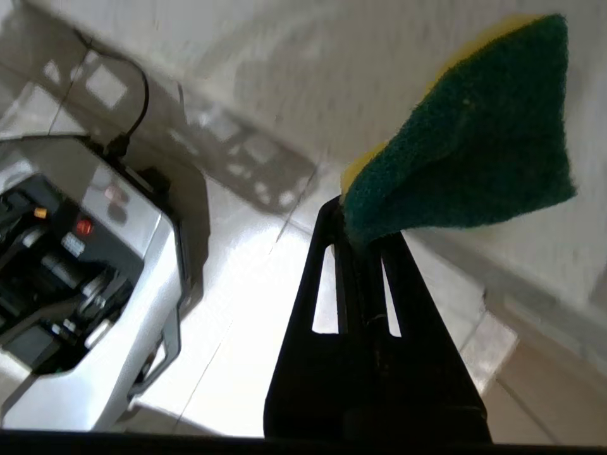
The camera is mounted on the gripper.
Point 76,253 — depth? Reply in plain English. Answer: From where the picture was taken, point 76,253 is about 78.9 cm away.
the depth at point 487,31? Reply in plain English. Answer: The distance from the camera to point 487,31 is 17.5 cm.
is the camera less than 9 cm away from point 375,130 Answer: no
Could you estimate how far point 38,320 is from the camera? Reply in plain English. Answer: The z-distance from the camera to point 38,320 is 74.7 cm.
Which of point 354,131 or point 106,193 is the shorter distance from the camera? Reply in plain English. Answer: Comparing point 354,131 with point 106,193, the nearer to the camera is point 354,131.
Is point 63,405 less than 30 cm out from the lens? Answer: no
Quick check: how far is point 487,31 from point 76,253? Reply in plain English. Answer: Measured in 3D, the distance from point 487,31 to point 76,253 is 81.3 cm.
